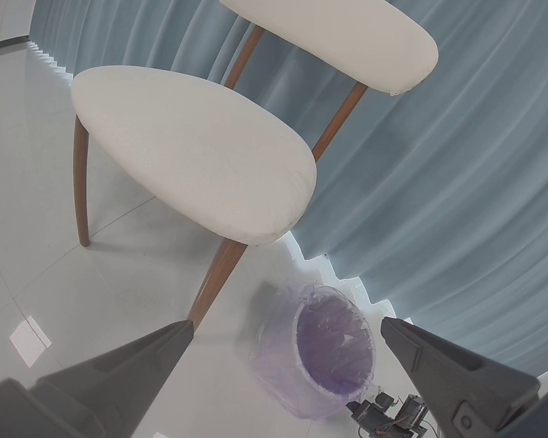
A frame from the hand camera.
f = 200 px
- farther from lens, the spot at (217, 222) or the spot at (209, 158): The spot at (209, 158).
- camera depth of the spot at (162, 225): 23.9 inches.
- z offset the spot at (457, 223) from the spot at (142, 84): 12.1 inches.
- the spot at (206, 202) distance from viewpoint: 6.5 inches.
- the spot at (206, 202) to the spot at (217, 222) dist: 0.8 inches.
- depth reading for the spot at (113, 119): 6.6 inches.
